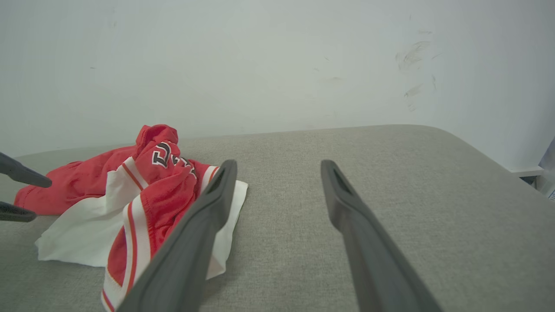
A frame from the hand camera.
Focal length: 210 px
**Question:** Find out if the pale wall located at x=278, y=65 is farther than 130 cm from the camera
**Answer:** nope

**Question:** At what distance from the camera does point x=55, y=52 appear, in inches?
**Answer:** 21 in

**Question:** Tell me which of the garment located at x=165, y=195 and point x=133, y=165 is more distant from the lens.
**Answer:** point x=133, y=165

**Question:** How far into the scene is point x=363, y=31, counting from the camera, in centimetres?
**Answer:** 50 cm

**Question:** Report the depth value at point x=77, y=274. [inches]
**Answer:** 8 in

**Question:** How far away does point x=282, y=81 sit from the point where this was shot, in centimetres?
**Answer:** 56 cm

